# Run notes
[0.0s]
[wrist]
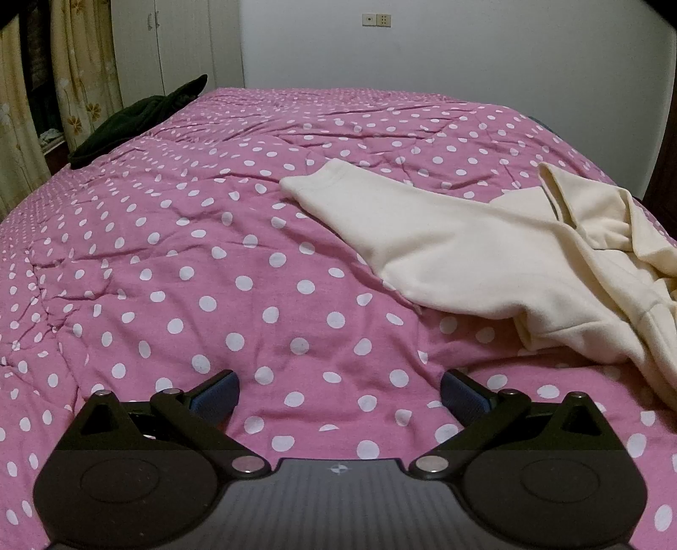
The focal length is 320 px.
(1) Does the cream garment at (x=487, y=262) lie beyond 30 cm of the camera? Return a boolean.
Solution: false
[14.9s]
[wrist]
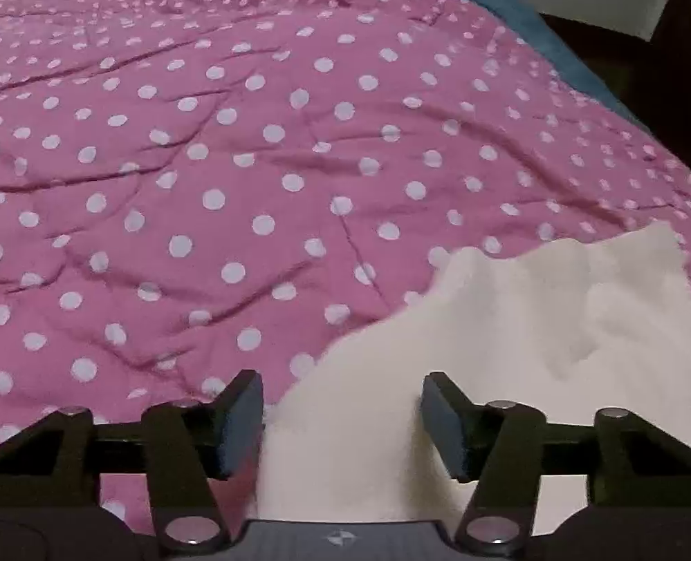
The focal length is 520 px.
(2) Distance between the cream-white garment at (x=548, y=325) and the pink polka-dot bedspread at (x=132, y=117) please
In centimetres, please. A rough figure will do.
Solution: 22 cm
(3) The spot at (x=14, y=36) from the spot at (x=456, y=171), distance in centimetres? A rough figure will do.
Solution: 34 cm
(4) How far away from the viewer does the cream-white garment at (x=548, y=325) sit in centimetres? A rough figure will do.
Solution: 22 cm
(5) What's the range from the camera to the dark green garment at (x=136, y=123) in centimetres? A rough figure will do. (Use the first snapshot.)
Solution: 74 cm
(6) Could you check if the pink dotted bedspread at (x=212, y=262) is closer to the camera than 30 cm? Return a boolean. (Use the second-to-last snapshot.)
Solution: true
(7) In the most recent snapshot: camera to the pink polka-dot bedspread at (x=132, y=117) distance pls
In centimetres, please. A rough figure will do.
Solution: 23 cm
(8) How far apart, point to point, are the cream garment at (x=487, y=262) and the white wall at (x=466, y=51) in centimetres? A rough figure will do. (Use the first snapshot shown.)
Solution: 209 cm
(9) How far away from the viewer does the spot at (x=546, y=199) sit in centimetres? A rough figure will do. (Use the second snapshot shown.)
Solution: 27 cm
